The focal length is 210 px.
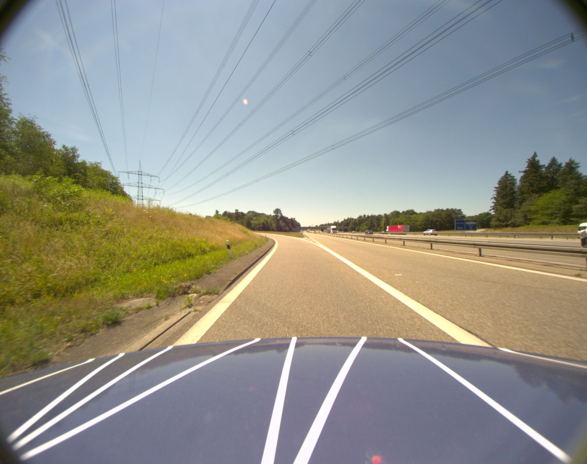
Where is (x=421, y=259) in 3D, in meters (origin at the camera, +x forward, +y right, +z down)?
(11.37, 6.98, 1.41)

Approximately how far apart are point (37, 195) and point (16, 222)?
340 centimetres

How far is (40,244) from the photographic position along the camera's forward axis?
6163mm

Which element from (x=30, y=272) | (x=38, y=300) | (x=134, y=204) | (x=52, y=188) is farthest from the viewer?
(x=134, y=204)

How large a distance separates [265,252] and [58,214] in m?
10.5

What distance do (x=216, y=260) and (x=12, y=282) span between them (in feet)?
18.5

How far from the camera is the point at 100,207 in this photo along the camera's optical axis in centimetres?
1032

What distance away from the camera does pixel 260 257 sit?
12.7 meters

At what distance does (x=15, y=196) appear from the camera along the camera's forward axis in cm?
783

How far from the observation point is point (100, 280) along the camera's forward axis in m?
5.52

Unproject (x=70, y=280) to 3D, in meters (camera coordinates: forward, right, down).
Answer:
(4.65, -5.06, 1.03)

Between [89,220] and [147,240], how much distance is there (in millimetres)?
2438

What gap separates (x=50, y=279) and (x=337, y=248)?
1755 centimetres

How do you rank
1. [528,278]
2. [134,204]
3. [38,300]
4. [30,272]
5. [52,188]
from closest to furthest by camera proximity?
[38,300] → [30,272] → [528,278] → [52,188] → [134,204]

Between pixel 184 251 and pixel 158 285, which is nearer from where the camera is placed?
pixel 158 285

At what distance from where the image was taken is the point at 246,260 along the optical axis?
11447mm

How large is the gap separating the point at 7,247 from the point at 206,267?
16.3 feet

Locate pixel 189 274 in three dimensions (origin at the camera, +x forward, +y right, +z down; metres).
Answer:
(6.80, -3.48, 1.32)

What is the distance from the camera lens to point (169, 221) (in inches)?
618

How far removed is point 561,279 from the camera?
21.4ft

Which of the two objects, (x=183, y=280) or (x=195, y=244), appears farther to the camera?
(x=195, y=244)

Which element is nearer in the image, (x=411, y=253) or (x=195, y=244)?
(x=195, y=244)

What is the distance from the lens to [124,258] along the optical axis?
283 inches
